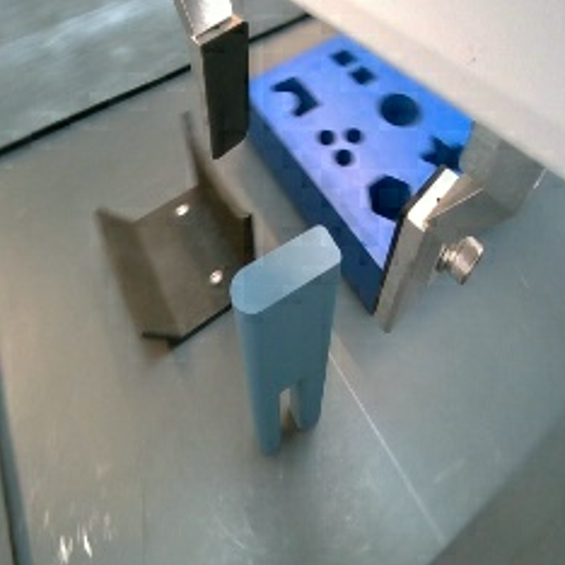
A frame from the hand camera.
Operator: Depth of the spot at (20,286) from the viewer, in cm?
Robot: 35.2 centimeters
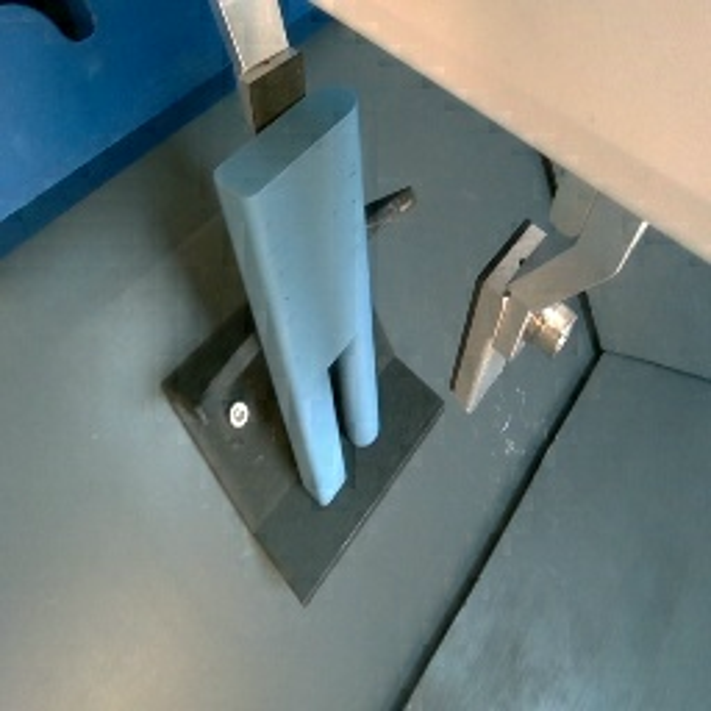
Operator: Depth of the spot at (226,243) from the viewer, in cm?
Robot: 22.7 centimeters
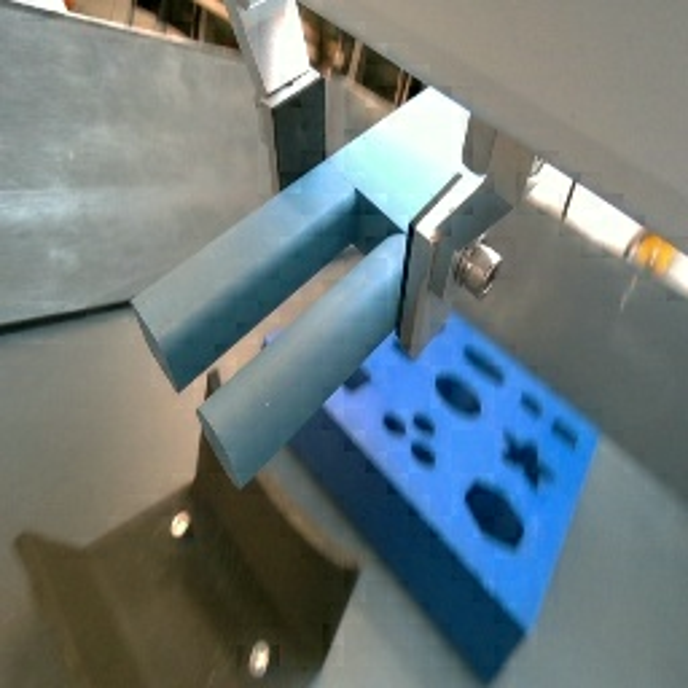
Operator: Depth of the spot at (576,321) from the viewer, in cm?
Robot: 50.5 centimeters
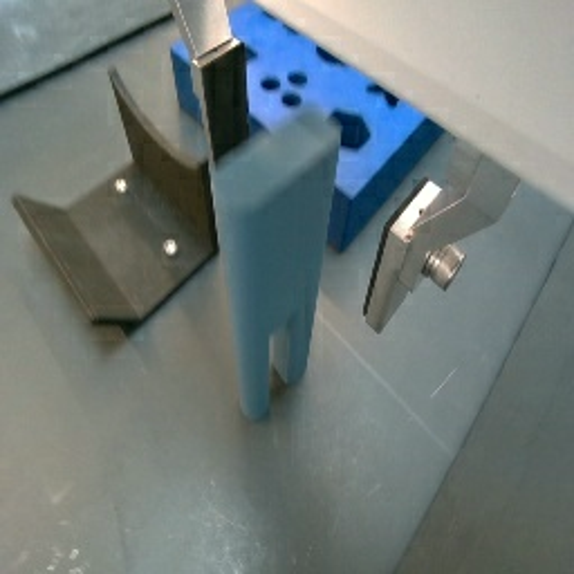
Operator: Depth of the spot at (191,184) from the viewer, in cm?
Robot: 25.9 centimeters
